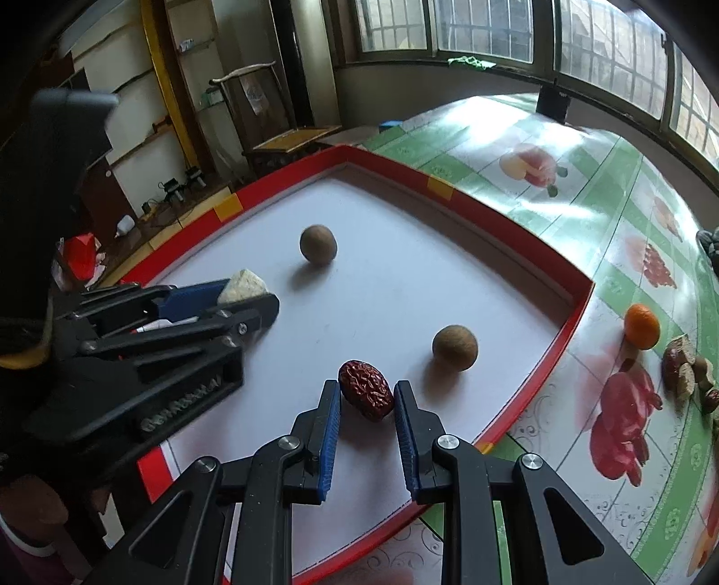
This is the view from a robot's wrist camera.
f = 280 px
Operator: Depth estimate for point (x=493, y=213), please. No need to be exact.
Robot: Looks like 17 cm.
Operator: Point (x=225, y=109) or point (x=362, y=228), which one's closer?
Robot: Point (x=362, y=228), I think.
Operator: How far from the camera would you say point (x=236, y=352) is? No need to be exact.
Robot: I'd say 9 cm.
